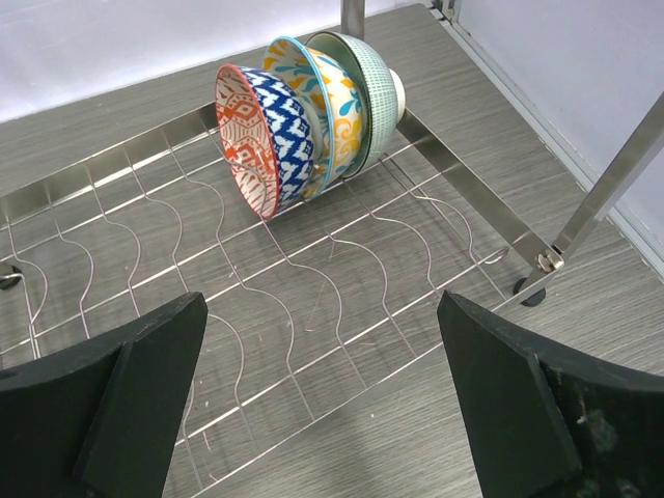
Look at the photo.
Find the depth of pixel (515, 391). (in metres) roughly 0.091 metres
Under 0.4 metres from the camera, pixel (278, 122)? yes
